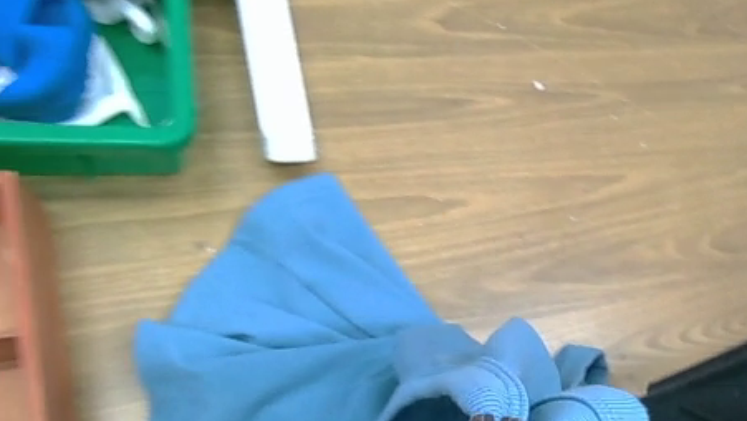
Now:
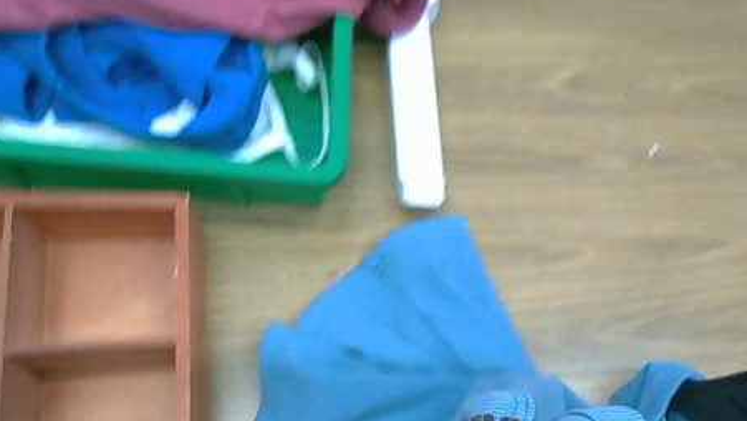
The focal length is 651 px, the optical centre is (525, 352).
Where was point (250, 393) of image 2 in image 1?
[125, 384]
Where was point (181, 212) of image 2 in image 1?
[10, 191]
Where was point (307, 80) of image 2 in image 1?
[146, 32]
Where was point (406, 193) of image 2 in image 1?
[271, 149]
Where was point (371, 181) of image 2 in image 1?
[233, 139]
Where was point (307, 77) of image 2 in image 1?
[145, 28]
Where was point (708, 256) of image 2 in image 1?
[603, 192]
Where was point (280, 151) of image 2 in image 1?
[124, 114]
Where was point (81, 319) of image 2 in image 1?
out of view
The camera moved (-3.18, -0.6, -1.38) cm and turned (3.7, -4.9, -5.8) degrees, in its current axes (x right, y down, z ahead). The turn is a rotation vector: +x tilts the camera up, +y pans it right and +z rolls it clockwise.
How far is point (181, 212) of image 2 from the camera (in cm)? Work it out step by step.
Match in image 1: (10, 191)
Lens distortion: too large to triangulate
Depth ≈ 37.4 cm
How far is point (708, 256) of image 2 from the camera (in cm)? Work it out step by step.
Match in image 1: (603, 192)
Lens distortion: small
With the camera's turn undone = (603, 192) rotated by (-3.7, 4.9, 5.8) degrees = (672, 245)
Disparity in x = 672 − 708 = -36 px
Pixels from centre = 672 − 525 = 147 px
Depth = (focal length × move right − pixels from centre × move ahead) ÷ disparity = (651 × (-3.18) − 147 × (-1.38)) ÷ (-36) = (-2070.18 − (-202.86)) ÷ (-36) = -1867.32 ÷ (-36) = 51.9 cm
